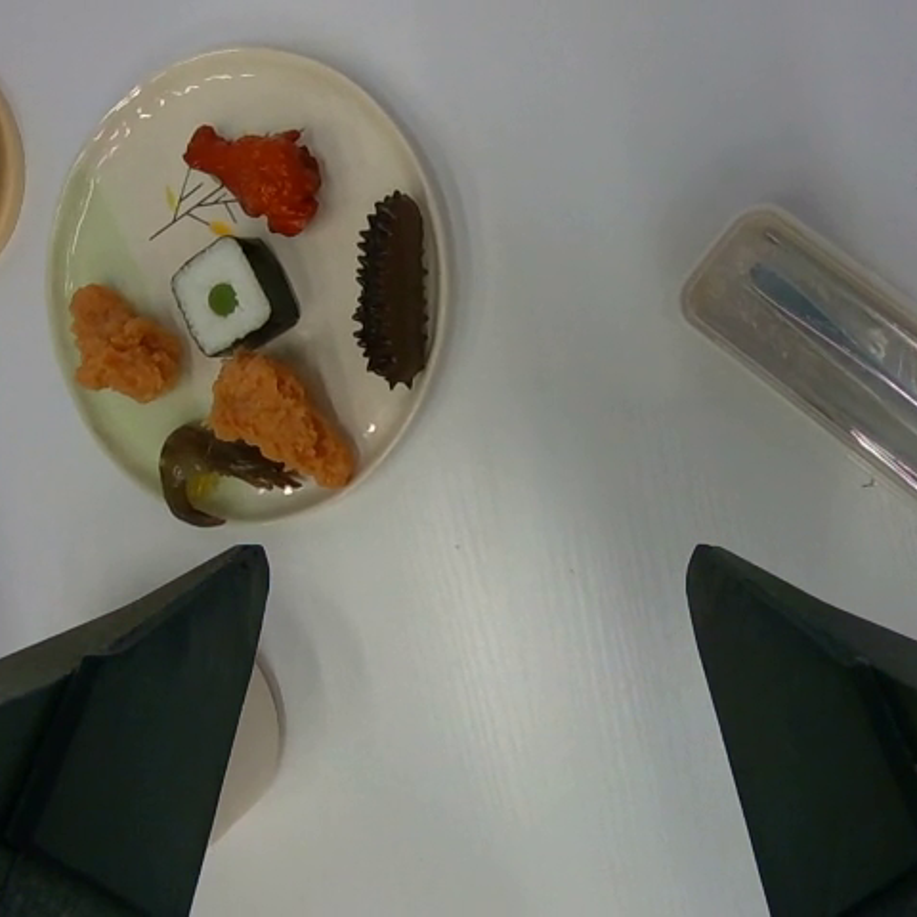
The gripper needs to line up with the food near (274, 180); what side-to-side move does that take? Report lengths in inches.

Seen from the wrist camera, the food near (274, 180) is offset from the fingertips by 3.2 inches left.

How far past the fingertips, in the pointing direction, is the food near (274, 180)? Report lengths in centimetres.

The approach depth from the fingertips to the food near (274, 180) is about 19.8 centimetres.

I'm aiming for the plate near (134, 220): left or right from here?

Relative to the gripper, the plate near (134, 220) is on the left.

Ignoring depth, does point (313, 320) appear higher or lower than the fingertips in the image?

Point (313, 320) is higher in the image.

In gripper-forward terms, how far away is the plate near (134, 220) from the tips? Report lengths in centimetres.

Measured along the approach axis, the fingertips are short of the plate near (134, 220) by 23.5 centimetres.

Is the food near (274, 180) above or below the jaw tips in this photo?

The food near (274, 180) appears above the jaw tips in the photo.

